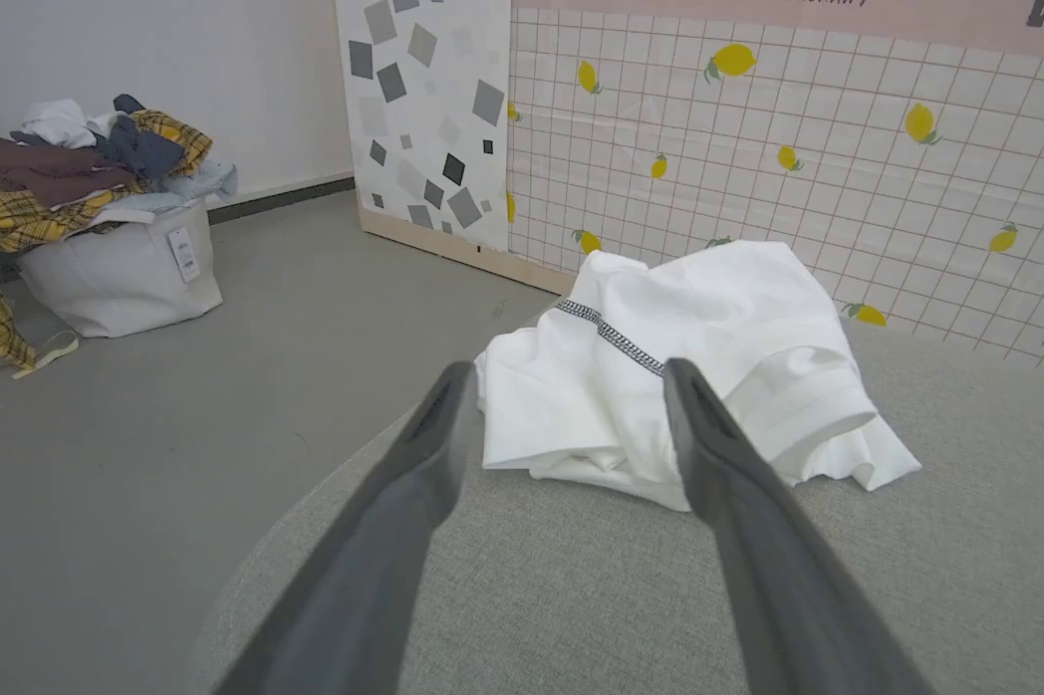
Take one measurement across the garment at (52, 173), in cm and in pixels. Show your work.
Actual span ≈ 11.1 cm
Edges: (49, 206), (56, 146)
Span in the image = √((56 - 49)² + (206 - 146)²) = 60 px
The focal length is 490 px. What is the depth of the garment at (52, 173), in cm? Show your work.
Distance from the camera = focal length · actual span / span in the image = 490 · 11.1 / 60 = 90.7 cm
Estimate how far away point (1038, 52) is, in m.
0.653
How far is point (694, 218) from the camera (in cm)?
101.4
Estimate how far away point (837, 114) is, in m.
0.812
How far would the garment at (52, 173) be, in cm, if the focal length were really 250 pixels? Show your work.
Distance from the camera = focal length · actual span / span in the image = 250 · 11.1 / 60 = 46.2 cm
